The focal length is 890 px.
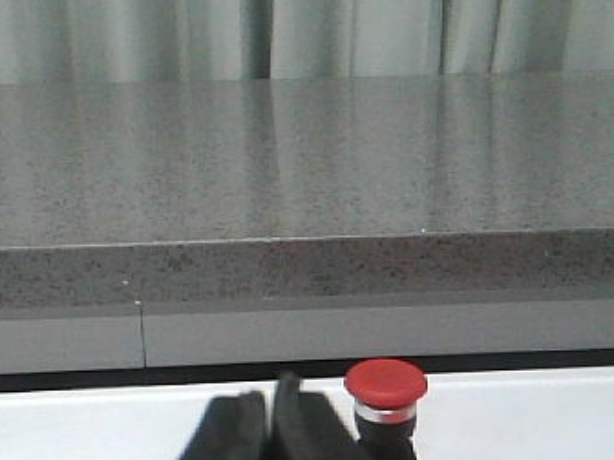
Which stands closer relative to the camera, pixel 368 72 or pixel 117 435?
pixel 117 435

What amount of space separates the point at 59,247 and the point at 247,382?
5.89 inches

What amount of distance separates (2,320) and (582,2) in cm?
79.1

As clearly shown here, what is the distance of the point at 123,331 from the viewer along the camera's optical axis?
562 mm

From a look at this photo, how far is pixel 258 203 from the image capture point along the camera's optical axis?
2.017ft

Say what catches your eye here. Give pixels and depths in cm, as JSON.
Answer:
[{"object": "red button", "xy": [386, 413], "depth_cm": 41.1}]

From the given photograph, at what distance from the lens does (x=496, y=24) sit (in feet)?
3.57

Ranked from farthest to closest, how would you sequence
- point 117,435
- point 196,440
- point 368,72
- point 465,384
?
point 368,72
point 465,384
point 117,435
point 196,440

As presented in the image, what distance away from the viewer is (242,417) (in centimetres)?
11.3

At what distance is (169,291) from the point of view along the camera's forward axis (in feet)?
1.81

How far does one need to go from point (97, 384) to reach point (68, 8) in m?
0.62

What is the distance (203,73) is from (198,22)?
0.06 m

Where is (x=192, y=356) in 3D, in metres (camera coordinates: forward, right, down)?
(0.575, -0.074, 0.082)

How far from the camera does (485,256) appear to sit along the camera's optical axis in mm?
562

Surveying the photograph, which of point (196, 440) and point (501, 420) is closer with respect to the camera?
point (196, 440)

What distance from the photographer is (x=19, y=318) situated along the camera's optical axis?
551 millimetres

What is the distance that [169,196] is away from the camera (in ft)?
2.09

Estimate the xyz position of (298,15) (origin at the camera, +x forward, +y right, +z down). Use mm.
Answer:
(1056, -10, -252)
